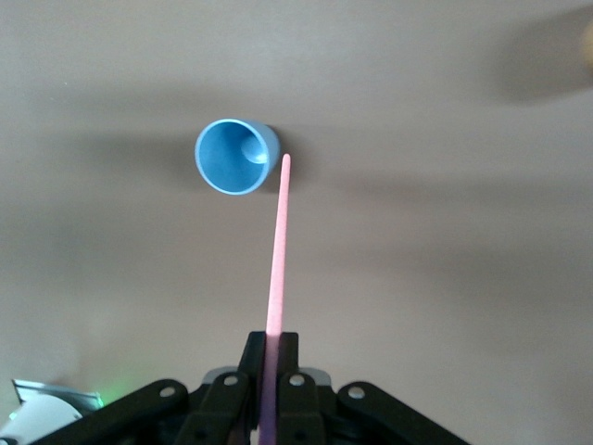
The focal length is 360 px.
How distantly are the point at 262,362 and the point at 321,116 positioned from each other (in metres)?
0.356

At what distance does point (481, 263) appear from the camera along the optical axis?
468 millimetres

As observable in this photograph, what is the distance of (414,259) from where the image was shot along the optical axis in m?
0.482

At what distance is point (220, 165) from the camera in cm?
42.2

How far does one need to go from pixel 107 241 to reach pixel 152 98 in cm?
23.8

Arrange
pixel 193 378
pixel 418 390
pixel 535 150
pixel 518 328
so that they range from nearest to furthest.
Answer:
pixel 535 150 → pixel 518 328 → pixel 418 390 → pixel 193 378

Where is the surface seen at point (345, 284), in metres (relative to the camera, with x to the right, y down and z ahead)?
(0.066, 0.086, 0.513)

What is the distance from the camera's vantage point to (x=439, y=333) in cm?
51.3

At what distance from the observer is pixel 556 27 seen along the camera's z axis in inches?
14.49

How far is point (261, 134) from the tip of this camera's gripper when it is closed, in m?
0.260

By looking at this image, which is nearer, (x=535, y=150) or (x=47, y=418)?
(x=535, y=150)

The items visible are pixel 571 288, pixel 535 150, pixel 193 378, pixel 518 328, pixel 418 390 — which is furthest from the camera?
pixel 193 378

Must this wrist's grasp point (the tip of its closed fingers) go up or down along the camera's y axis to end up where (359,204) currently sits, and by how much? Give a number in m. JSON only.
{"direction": "up", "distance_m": 0.085}

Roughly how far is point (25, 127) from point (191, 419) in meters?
0.595

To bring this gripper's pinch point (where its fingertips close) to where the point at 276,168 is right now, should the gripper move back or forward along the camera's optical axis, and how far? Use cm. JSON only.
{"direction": "forward", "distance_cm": 30.9}

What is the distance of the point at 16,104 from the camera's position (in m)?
0.507

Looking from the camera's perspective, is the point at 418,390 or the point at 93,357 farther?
the point at 93,357

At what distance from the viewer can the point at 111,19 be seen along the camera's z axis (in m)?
0.445

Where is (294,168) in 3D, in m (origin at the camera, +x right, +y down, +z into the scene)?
(-0.006, -0.073, 0.468)

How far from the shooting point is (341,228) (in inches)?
19.10

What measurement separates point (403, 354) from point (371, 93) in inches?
14.77

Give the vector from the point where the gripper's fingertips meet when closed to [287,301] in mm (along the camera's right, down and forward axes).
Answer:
(-6, 57, 376)

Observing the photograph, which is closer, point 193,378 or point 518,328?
point 518,328

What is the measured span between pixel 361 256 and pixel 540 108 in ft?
0.887

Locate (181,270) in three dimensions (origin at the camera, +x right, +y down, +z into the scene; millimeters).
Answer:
(-182, 72, 554)

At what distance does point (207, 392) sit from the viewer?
0.113m

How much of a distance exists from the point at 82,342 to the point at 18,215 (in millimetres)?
248
